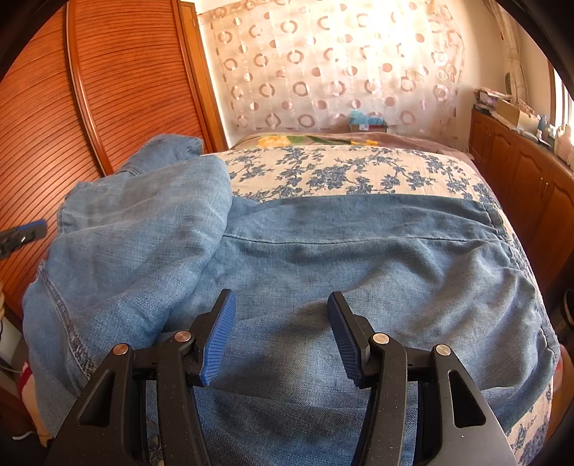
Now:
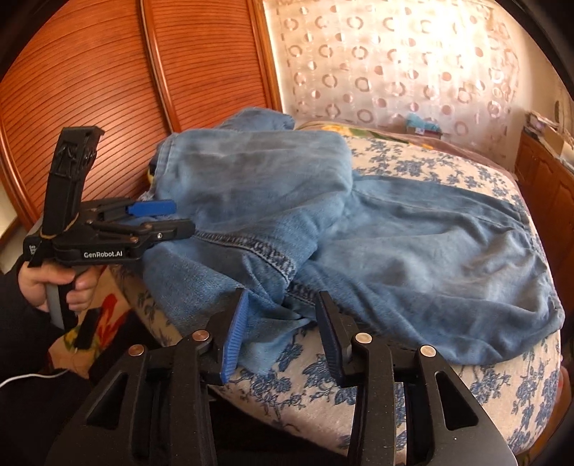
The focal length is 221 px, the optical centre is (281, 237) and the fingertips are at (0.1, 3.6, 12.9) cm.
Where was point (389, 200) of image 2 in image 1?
[283, 240]
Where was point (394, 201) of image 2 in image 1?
[290, 240]
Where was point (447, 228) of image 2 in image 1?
[374, 269]
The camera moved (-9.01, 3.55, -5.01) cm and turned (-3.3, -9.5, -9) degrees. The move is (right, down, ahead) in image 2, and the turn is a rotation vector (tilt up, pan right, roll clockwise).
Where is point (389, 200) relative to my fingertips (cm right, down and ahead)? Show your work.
Match in image 1: (283, 240)
Lens distortion: too large to triangulate
Estimated depth ≈ 22.7 cm
Right of the camera ≈ 12.2 cm
Down from the camera ≈ -4.2 cm
From the fingertips = (right, down, depth) - fingertips = (12.2, -4.2, 22.7) - (0.1, 3.6, 12.9) = (12.1, -7.8, 9.8) cm
If I closed now, would that point be between the fingertips? no
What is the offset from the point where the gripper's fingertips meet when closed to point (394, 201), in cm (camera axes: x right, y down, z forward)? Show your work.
Match in image 1: (290, 240)
Lens distortion: too large to triangulate
Estimated depth ≈ 22.5 cm
Right of the camera ≈ 12.8 cm
Down from the camera ≈ -4.1 cm
From the fingertips = (right, down, depth) - fingertips = (12.8, -4.1, 22.5) - (0.1, 3.6, 12.9) = (12.7, -7.7, 9.6) cm
If I closed now, would that point be between the fingertips? no
